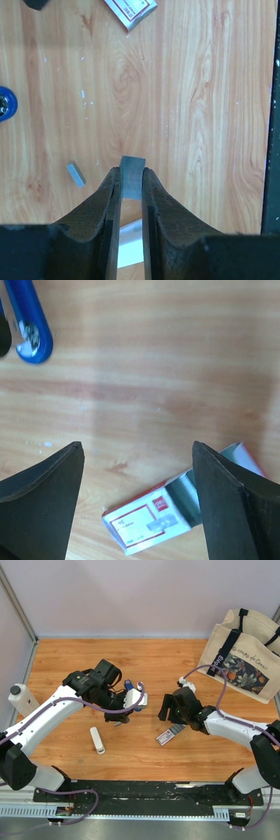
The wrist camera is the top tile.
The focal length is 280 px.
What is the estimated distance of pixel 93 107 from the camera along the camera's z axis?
310 mm

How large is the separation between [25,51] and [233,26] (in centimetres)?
22.6

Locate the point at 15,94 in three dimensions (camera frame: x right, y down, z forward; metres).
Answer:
(-0.138, -0.050, 0.303)

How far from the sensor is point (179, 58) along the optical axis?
30.4 cm

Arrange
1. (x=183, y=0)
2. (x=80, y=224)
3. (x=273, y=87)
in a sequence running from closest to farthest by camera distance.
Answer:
1. (x=80, y=224)
2. (x=183, y=0)
3. (x=273, y=87)

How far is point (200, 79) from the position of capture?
1.014ft

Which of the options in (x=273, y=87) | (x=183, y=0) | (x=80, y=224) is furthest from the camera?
(x=273, y=87)

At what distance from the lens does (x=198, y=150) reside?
1.063 feet

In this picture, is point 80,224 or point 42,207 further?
point 42,207

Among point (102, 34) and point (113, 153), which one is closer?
point (102, 34)

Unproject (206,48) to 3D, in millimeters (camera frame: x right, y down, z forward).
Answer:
(72, -99, 303)

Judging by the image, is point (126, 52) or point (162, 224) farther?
point (126, 52)

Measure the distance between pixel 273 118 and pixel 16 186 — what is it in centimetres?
30.9

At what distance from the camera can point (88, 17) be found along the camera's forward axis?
0.29 m

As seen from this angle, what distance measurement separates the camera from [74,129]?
0.31 m

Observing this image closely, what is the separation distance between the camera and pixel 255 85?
1.026 ft

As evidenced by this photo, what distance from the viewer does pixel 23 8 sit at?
28.7cm

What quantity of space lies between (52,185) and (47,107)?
3.58 inches

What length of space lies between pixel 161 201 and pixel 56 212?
265mm

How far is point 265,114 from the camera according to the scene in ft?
1.05

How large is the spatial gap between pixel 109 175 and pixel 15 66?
22.8cm

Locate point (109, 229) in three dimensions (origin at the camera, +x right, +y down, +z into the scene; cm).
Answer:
(-0.8, 2.4, 7.5)

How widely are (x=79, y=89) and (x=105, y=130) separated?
54 millimetres
